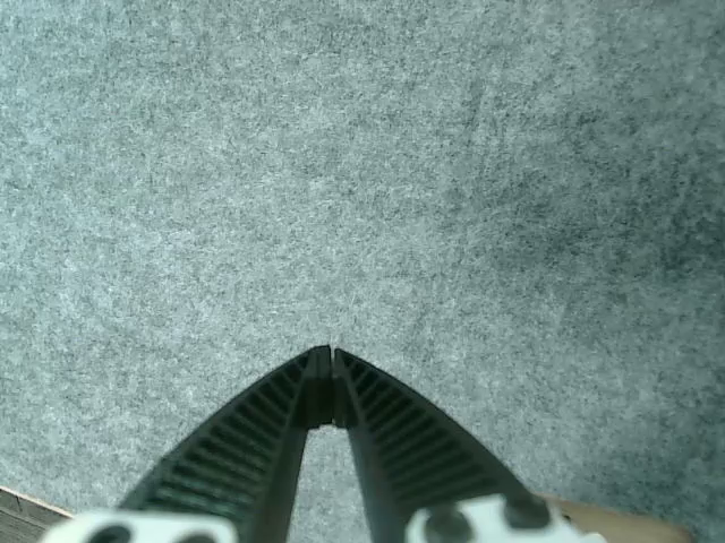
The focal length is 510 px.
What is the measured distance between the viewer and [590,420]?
0.208 metres

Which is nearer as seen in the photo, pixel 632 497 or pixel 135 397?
pixel 632 497

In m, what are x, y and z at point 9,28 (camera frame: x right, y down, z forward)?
(-0.173, -0.121, 0.250)

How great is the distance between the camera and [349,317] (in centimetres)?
22.6

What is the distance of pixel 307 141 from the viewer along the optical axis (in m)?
0.224

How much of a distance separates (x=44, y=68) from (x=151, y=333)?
0.139m

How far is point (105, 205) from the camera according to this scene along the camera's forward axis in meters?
0.247

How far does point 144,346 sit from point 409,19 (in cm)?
19.2

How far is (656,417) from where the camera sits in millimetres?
203

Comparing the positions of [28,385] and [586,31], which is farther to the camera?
[28,385]

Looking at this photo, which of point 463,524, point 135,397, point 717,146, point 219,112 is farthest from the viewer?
point 135,397

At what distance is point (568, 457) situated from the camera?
8.26 inches

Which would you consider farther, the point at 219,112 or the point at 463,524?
the point at 219,112

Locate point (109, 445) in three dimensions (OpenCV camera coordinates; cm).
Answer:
(-12.6, 8.7, 25.8)

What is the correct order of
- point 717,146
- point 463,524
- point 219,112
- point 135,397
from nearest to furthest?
point 463,524 < point 717,146 < point 219,112 < point 135,397

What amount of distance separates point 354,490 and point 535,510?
6.70 inches

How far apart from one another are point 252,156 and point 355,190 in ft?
0.164

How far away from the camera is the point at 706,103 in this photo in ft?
0.624

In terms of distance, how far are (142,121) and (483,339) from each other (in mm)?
184

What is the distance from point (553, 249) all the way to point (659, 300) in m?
0.044

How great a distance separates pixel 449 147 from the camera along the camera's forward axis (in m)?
0.211

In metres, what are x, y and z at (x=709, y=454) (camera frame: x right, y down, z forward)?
(0.137, 0.071, 0.201)

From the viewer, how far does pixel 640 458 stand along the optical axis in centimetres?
20.5
